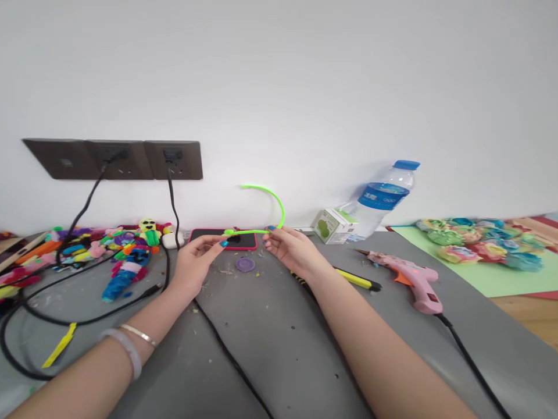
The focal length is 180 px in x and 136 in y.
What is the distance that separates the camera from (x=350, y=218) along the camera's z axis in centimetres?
41.7

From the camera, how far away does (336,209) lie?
1.456 ft

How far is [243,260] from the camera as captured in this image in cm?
33.8

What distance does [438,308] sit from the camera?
0.333m

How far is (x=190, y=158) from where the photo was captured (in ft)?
0.885

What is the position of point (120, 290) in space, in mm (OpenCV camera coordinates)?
(-249, 174, 232)

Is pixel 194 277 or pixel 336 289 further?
pixel 336 289

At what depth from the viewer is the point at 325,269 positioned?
0.283 m

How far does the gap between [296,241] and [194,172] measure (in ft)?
0.746

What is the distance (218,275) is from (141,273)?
13.9 centimetres

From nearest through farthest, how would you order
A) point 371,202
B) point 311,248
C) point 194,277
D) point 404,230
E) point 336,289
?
point 194,277 → point 336,289 → point 311,248 → point 371,202 → point 404,230

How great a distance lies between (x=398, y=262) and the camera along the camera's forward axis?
401mm

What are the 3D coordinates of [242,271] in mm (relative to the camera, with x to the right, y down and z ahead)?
(-67, 152, 327)

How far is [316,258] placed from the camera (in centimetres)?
29.4

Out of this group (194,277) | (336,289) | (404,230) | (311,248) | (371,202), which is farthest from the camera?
(404,230)

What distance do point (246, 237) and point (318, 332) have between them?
237mm

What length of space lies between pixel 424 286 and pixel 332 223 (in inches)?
7.16

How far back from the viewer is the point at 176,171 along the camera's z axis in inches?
10.89

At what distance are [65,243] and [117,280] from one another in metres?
0.184

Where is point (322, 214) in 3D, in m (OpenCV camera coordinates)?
(0.089, 0.014, 0.443)

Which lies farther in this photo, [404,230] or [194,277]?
[404,230]

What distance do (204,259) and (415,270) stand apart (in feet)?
1.204
